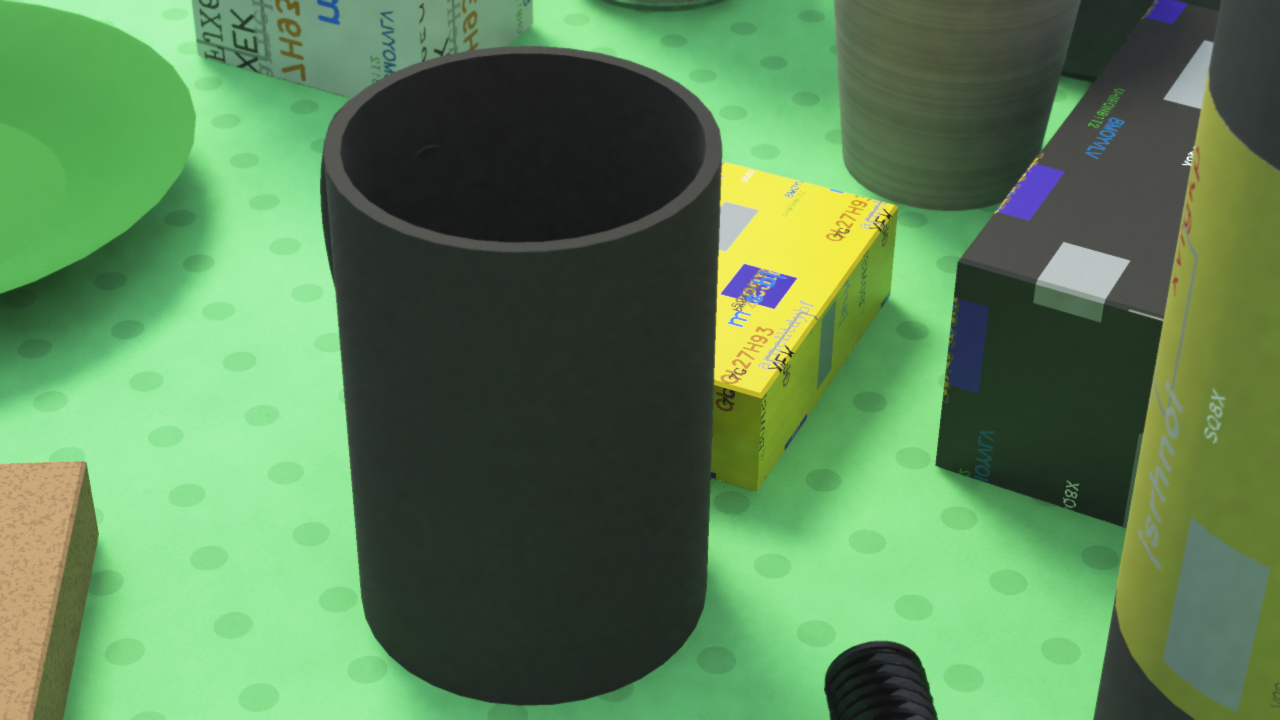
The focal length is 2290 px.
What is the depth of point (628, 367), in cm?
41.7
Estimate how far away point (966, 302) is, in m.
0.49
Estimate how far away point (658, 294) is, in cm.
41.3
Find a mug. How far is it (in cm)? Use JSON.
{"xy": [527, 364], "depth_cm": 41.0}
